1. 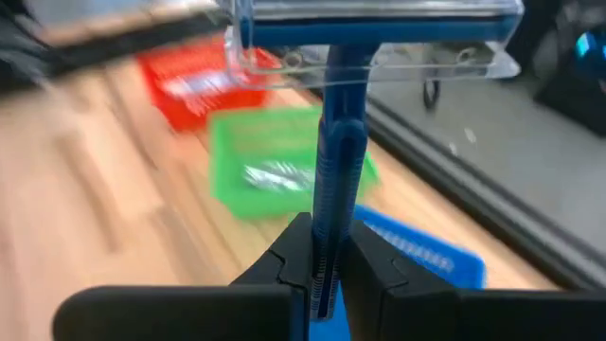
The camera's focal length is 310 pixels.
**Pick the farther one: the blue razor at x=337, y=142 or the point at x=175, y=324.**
The blue razor at x=337, y=142.

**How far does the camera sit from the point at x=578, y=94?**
About 141.9 centimetres.

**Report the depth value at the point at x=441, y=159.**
About 36.2 centimetres.

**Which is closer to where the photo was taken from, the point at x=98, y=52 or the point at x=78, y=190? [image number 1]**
The point at x=78, y=190.

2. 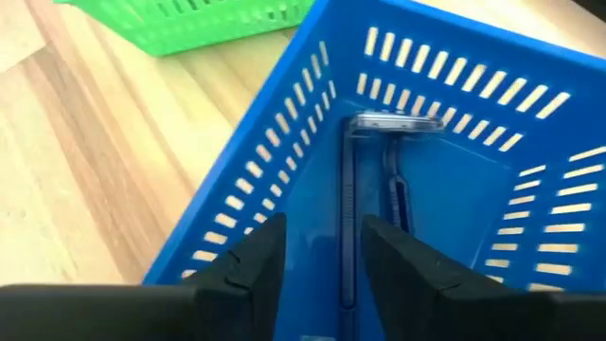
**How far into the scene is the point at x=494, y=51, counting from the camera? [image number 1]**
About 6.5 centimetres.

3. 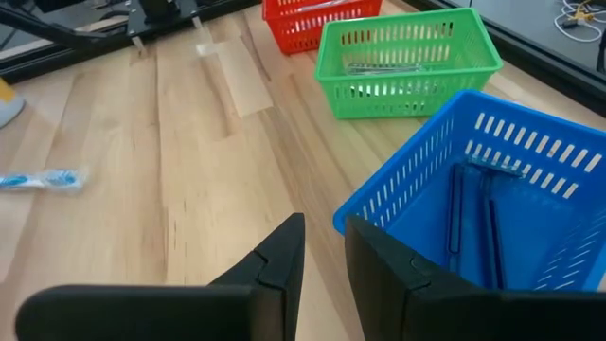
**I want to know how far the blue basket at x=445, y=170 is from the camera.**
About 24.7 centimetres.

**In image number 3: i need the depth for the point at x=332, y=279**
About 21.1 centimetres.

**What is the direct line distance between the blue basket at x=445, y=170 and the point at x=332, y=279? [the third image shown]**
About 12.6 centimetres.

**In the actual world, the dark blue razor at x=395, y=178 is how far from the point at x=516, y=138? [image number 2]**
About 5.2 centimetres.

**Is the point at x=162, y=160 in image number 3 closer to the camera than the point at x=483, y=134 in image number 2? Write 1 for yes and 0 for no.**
0

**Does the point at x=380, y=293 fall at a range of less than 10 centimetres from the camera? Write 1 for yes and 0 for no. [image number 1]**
1

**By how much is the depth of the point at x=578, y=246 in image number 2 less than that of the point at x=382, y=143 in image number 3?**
19.6 centimetres.

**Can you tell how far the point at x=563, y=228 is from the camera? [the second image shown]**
About 9.7 centimetres.

